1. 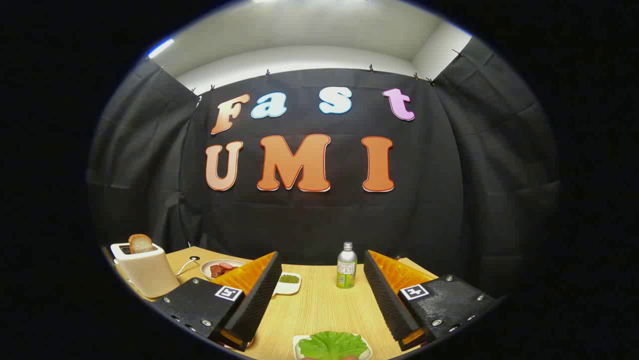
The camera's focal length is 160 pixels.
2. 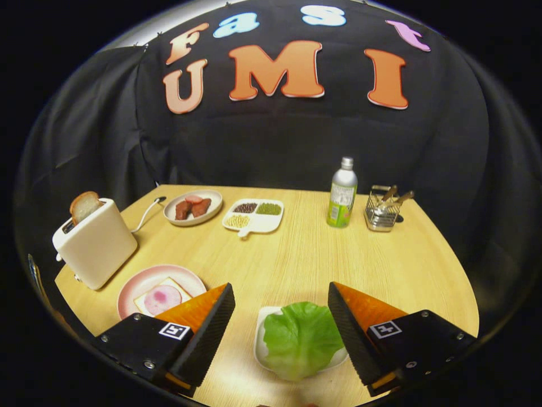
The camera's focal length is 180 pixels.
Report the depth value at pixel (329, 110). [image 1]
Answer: The depth is 81.0 centimetres.
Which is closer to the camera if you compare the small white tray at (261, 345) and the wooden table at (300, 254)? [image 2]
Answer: I'd say the small white tray.
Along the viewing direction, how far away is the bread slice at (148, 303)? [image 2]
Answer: I'd estimate 22.0 centimetres.
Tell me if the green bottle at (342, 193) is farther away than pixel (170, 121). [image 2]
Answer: No.
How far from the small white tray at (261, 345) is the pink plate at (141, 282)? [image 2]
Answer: Estimated: 26.8 centimetres.
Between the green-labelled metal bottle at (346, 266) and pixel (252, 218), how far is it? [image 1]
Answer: It's about 59.0 centimetres.
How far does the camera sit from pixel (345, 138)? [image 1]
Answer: Estimated at 77.8 centimetres.
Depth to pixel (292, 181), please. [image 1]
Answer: 78.0 centimetres from the camera.
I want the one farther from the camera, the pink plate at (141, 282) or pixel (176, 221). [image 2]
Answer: My answer is pixel (176, 221).
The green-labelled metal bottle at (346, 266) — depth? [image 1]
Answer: Estimated at 41.9 centimetres.
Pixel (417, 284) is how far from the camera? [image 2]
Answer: Roughly 23.8 centimetres from the viewpoint.
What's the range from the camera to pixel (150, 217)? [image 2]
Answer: I'd say 54.9 centimetres.
